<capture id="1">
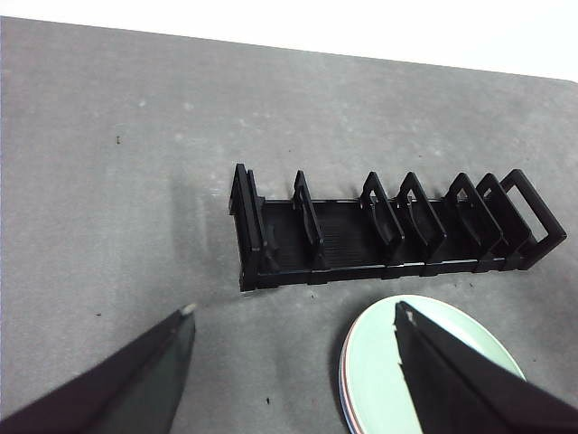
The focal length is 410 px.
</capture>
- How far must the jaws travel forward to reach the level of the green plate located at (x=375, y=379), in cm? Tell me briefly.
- Looks like 22.6 cm.
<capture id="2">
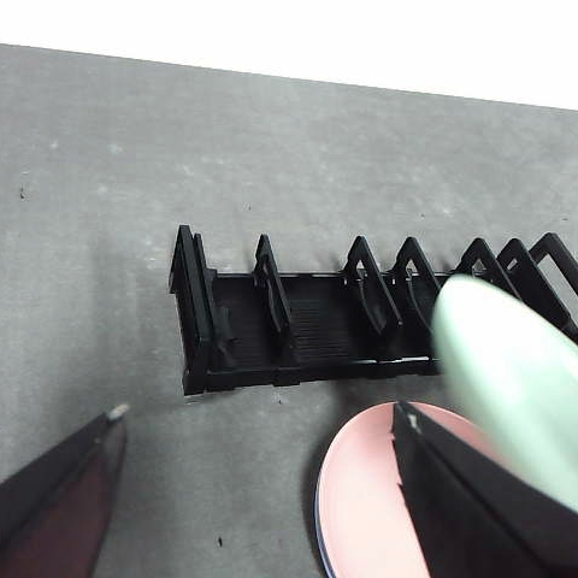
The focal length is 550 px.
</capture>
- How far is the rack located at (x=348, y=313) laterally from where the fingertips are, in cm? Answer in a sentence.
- It's 8.4 cm right.
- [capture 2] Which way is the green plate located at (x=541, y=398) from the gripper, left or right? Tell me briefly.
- Right for the green plate located at (x=541, y=398).
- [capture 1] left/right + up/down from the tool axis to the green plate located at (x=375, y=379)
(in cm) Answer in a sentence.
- I'd say 7.9 cm right and 22.8 cm down.
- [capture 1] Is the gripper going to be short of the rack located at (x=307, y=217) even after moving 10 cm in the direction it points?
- Yes.
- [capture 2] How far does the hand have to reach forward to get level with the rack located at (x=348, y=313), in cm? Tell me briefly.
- Looks like 38.2 cm.
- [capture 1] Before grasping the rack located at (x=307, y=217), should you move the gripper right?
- Yes.
